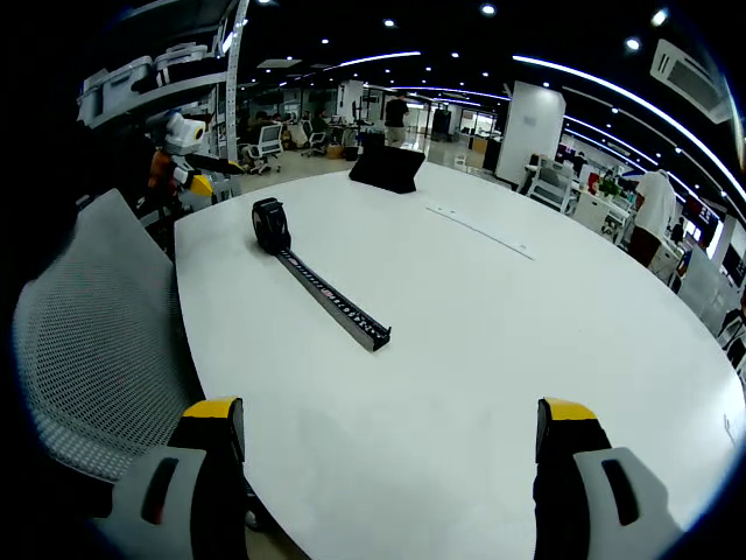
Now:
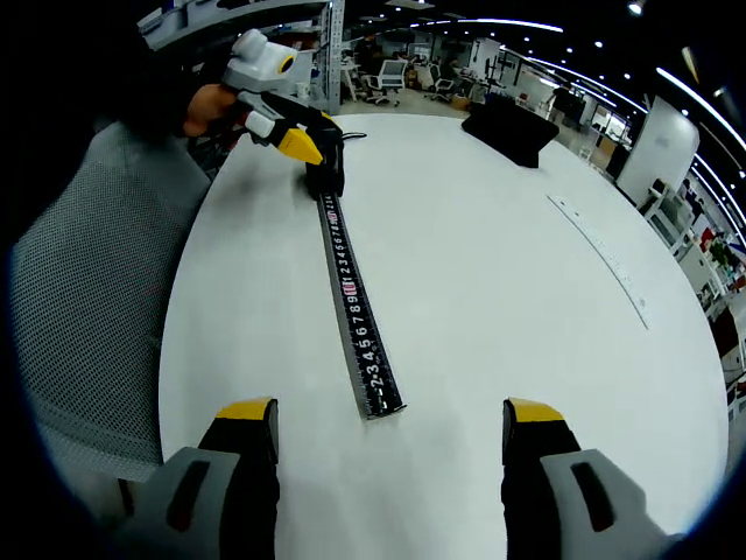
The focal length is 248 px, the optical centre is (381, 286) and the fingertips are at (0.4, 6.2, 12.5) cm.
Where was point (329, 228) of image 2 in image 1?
[296, 269]
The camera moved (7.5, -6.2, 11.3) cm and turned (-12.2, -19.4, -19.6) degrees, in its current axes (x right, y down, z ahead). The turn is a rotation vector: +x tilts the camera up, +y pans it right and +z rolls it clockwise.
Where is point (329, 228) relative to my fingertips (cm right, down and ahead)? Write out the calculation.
Match in image 1: (296, 269)
Lens distortion: small
Without the rotation = (296, 269) rotated by (12.2, 19.4, 19.6) degrees = (399, 203)
Parallax in x = 399 − 329 = 70 px
Pixels from centre = 399 − 381 = 18 px
Depth = (focal length × move right − pixels from centre × move ahead) / parallax = (248 × 7.5 − 18 × 11.3) / 70 = (1860 − 203.4) / 70 = 1656.6 / 70 = 23.7 cm
Right of the camera ≈ -5.2 cm
Down from the camera ≈ -5.8 cm
From the fingertips = (right, down, depth) − fingertips = (-5.2, -5.8, 23.7) − (0.4, 6.2, 12.5) = (-5.6, -12.0, 11.2) cm
If I closed now, would that point be between the fingertips? no
